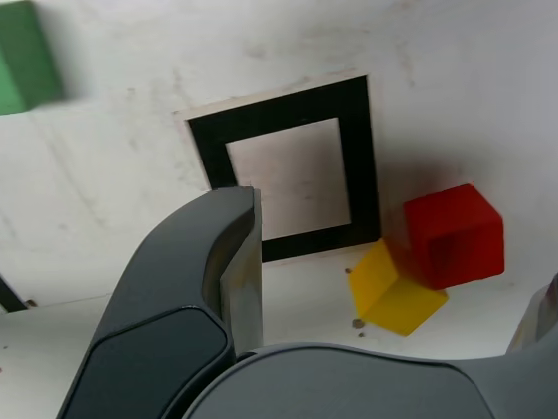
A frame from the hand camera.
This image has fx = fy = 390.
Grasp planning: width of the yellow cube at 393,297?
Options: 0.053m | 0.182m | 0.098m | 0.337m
0.053m
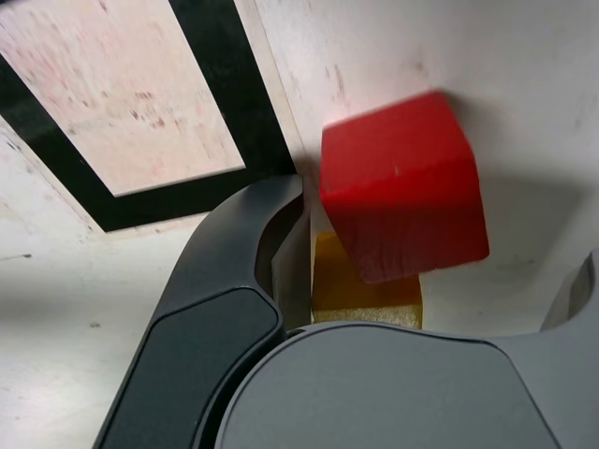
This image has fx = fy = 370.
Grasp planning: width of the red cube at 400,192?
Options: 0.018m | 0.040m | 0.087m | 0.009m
0.040m
